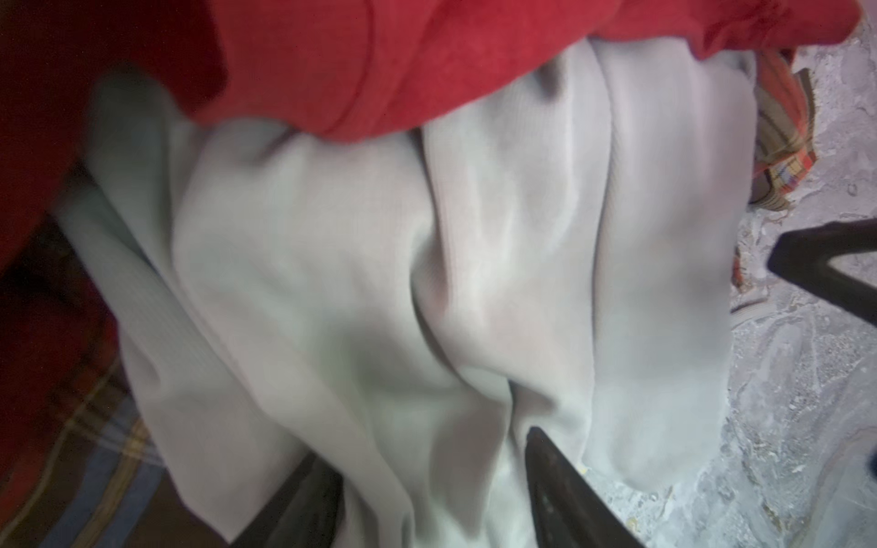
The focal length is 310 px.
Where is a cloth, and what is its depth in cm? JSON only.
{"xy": [388, 299], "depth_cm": 7.2}
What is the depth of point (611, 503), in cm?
16.9
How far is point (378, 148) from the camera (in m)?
0.068
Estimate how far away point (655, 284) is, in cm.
10.3
